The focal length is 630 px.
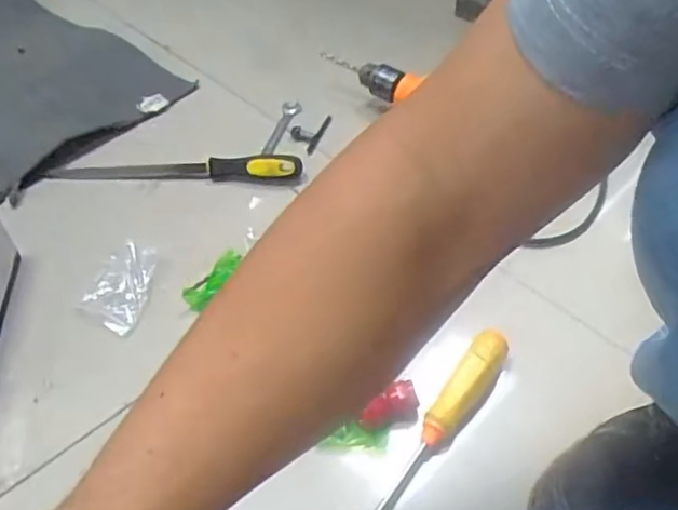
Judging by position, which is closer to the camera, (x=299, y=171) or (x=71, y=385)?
(x=71, y=385)

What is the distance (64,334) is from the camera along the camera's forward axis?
590mm

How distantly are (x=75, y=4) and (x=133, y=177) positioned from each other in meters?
0.440

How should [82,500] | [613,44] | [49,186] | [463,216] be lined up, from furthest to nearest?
[49,186]
[82,500]
[463,216]
[613,44]

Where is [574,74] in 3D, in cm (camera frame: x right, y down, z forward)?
(6.9, -5.3, 18.3)

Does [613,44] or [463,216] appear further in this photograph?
[463,216]

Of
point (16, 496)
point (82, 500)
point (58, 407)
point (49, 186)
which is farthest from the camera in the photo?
point (49, 186)

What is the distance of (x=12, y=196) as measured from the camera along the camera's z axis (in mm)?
702

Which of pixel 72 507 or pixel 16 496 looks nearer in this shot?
pixel 72 507

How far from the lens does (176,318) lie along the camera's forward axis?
0.604m

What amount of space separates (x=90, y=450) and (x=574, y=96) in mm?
471

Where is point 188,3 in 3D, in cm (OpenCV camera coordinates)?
(-27.7, -46.1, 115.4)

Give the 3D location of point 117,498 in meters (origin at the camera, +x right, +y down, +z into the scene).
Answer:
(-0.086, 0.095, 0.244)

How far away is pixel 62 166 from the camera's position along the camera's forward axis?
73.3 centimetres

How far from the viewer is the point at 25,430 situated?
52.5cm

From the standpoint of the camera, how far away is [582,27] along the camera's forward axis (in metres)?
0.177

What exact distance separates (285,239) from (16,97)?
2.542 ft

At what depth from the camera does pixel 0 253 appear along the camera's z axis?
1.974ft

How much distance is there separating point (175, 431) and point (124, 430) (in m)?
0.029

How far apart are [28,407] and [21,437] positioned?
2.7 cm

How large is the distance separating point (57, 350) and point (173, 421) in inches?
14.94

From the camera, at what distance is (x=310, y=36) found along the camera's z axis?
1.354 meters

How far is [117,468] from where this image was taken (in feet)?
0.825
